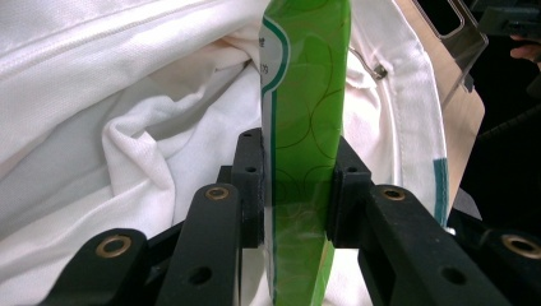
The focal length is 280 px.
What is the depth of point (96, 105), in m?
0.136
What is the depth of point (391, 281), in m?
0.068
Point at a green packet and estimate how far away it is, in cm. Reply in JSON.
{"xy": [305, 28], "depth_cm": 6.6}
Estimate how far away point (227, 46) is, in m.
0.191
